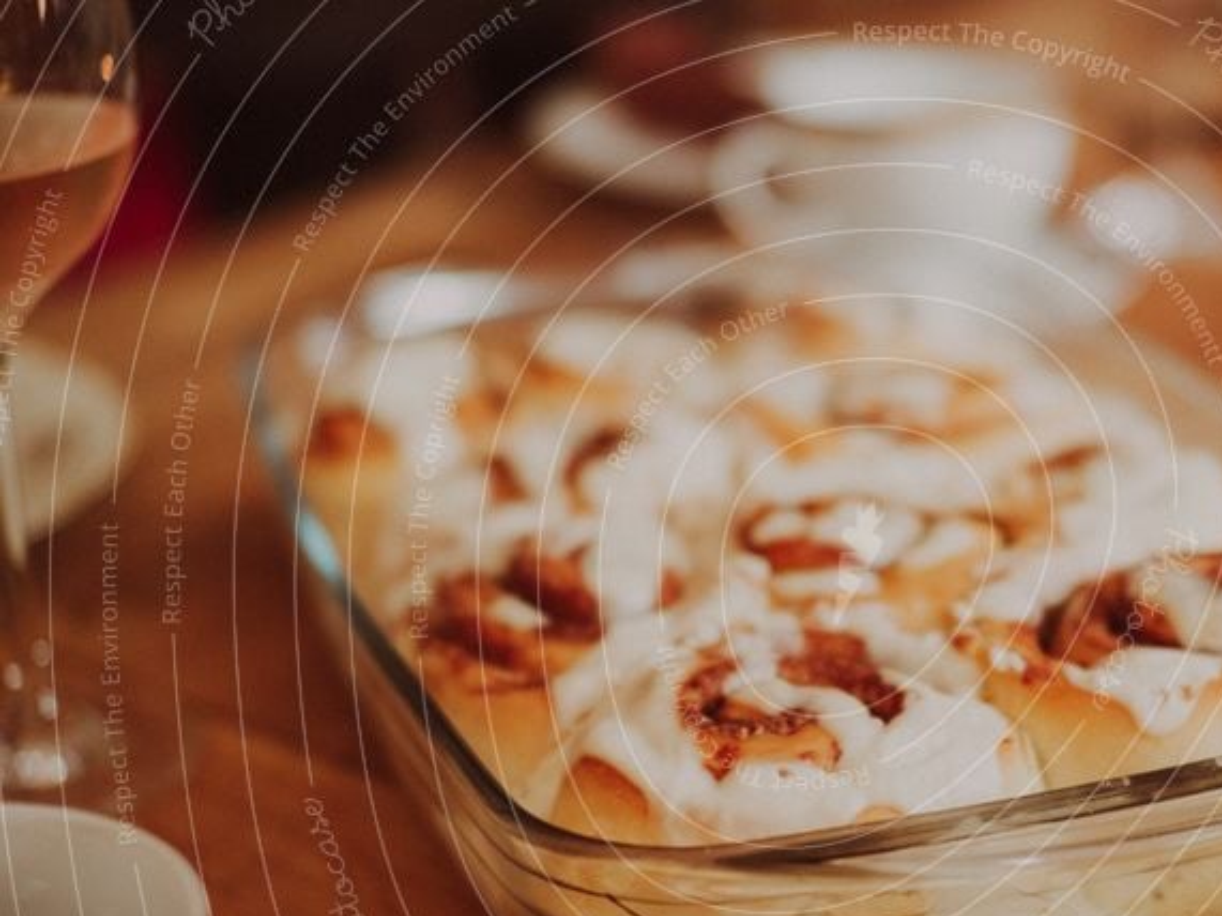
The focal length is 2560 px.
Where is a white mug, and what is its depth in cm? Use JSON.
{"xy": [893, 153], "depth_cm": 82.1}
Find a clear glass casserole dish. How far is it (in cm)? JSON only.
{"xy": [968, 859], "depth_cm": 54.8}
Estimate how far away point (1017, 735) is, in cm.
58.3
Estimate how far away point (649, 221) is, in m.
0.895
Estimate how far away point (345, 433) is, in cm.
69.8
